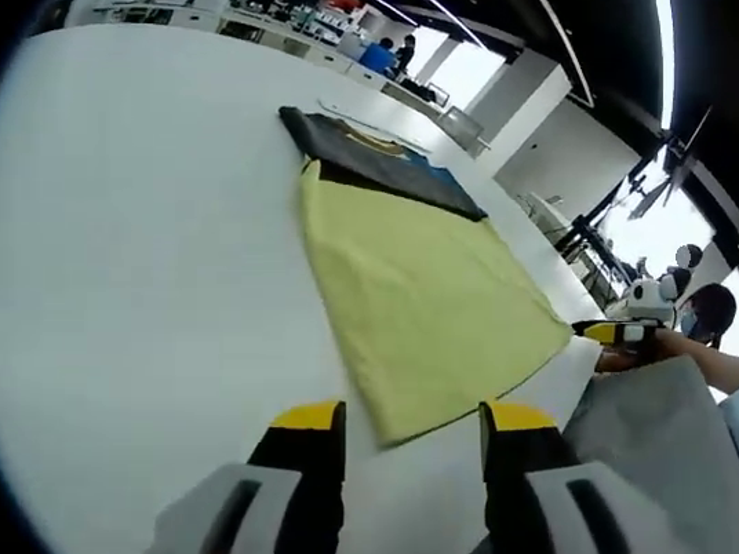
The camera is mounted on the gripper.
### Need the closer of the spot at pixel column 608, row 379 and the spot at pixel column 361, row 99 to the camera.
Going with the spot at pixel column 608, row 379.

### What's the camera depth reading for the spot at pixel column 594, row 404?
It's about 260 mm away.

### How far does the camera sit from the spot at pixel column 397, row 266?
Close to 238 mm.

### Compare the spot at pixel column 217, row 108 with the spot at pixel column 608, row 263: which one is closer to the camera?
The closer one is the spot at pixel column 217, row 108.

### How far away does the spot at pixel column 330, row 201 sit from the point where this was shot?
Depth: 249 mm.

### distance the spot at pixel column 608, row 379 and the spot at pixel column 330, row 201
approx 423 mm

